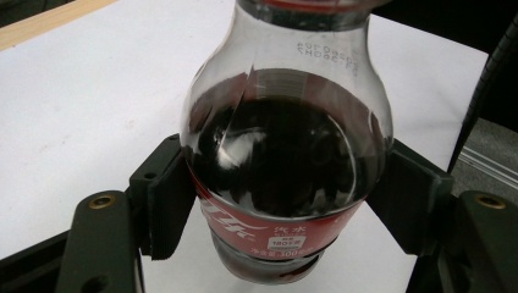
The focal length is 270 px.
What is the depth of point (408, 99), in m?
0.299
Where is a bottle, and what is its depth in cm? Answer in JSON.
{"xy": [286, 133], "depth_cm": 6.6}
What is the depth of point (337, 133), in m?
0.067
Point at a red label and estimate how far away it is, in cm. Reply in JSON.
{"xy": [270, 239], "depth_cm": 8.0}
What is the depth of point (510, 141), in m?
0.930
